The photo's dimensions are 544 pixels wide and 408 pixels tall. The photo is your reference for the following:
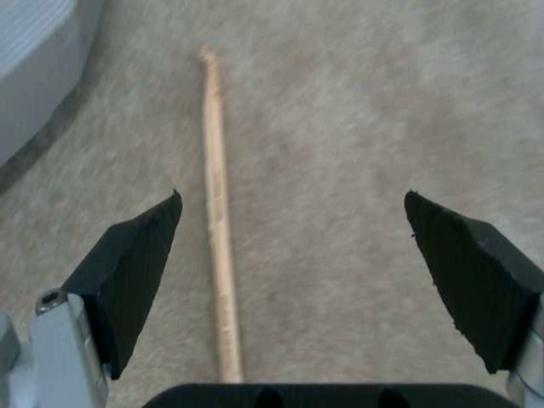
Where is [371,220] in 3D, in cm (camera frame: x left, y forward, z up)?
(-10.3, 29.1, -1.3)

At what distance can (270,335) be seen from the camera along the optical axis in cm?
25.1

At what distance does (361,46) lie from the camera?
0.29m

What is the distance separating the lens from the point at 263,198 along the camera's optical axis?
0.26 metres

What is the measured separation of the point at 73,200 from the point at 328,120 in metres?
0.24

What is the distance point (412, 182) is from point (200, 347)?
24.9 cm

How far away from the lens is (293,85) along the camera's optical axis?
27.8 cm

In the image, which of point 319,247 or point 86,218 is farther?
point 319,247

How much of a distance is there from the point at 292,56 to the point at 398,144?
13.8 cm

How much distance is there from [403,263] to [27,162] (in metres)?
0.34

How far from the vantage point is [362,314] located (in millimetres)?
268

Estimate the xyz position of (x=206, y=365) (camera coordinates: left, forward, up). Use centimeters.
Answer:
(5.5, 22.2, -9.9)

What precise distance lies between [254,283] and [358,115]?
17.3 centimetres

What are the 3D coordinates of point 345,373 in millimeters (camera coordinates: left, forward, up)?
(-67, 253, -118)

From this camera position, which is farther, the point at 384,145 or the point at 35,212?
the point at 384,145

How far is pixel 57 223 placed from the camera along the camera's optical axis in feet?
0.69

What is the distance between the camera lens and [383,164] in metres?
0.30

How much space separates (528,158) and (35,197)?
48.0cm

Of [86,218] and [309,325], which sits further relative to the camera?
[309,325]

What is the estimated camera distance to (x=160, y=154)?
0.763 ft

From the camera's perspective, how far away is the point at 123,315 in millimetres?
78
